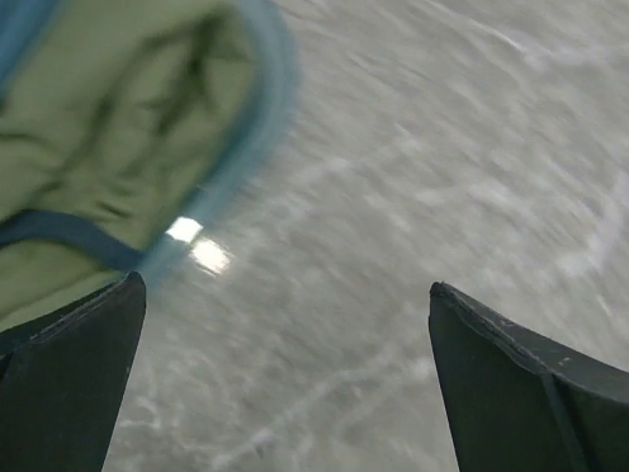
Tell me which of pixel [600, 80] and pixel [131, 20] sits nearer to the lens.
pixel [131, 20]
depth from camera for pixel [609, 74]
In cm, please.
48.1
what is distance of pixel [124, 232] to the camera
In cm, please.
27.5
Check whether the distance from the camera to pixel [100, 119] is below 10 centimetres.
Nope
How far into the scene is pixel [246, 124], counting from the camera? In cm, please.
29.7
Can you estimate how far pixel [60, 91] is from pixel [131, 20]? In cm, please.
5.2
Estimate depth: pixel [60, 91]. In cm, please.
24.5
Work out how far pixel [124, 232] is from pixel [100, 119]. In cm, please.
6.2
